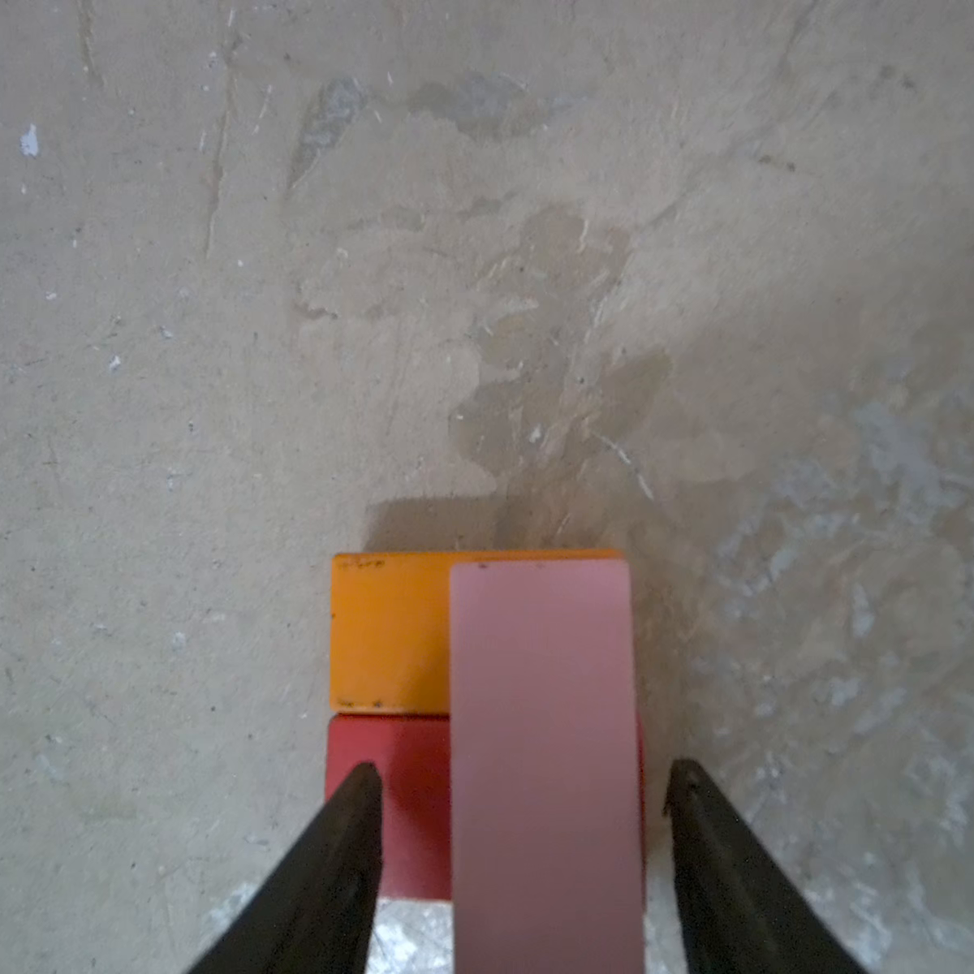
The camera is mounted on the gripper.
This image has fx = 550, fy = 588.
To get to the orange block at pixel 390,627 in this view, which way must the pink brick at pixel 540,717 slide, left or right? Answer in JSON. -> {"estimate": "left"}
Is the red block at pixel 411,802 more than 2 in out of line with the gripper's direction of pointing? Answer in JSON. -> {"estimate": false}
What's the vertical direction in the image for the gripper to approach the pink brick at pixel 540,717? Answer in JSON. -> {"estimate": "up"}
